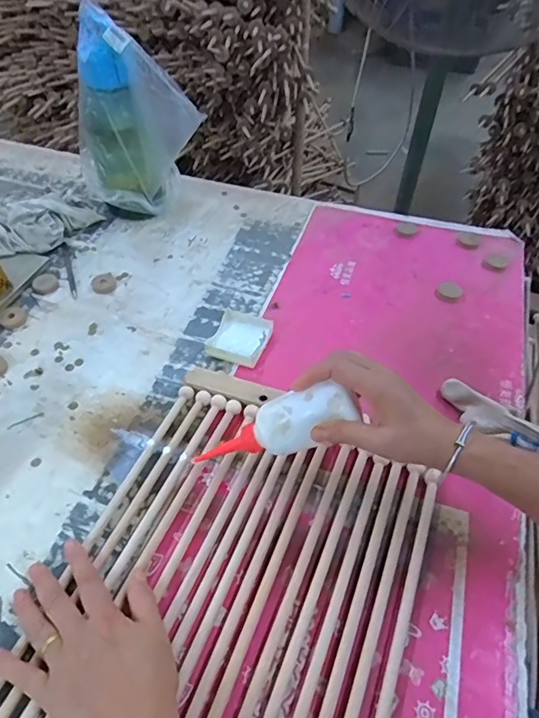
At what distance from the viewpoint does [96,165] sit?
29.48 inches

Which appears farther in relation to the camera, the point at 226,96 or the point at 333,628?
the point at 226,96

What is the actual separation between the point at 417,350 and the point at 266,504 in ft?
0.986

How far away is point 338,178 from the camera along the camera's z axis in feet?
5.915

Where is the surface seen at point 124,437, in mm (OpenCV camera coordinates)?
(-166, 90, 556)

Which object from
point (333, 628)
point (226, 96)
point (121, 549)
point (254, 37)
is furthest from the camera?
point (226, 96)

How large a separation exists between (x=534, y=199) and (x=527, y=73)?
351mm

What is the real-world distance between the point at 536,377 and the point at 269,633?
2.365 ft

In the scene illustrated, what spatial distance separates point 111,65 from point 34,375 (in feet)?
1.414

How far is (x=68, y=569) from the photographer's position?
0.446 m

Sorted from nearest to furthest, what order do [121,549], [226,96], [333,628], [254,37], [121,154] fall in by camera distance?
[333,628]
[121,549]
[121,154]
[254,37]
[226,96]

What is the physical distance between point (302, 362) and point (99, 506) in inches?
11.80

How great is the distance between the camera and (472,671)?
408 millimetres

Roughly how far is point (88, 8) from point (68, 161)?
335 millimetres

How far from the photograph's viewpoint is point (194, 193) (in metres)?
0.863

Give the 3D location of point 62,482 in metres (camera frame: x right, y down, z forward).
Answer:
(-0.222, 0.133, 0.519)

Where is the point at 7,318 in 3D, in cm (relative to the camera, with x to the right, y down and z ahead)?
(-36.3, -5.6, 67.1)

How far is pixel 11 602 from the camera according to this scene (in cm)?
44.1

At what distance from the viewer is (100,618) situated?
0.399m

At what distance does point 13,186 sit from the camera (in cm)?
88.9

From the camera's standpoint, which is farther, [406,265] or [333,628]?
[406,265]

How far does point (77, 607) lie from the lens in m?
0.413

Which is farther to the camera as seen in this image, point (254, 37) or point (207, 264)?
point (254, 37)
